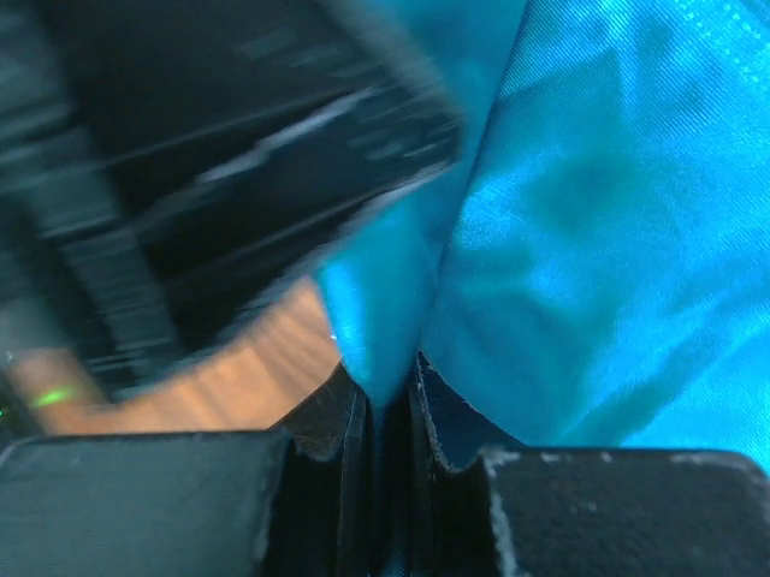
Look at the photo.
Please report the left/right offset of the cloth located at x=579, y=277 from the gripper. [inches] right by 1.8
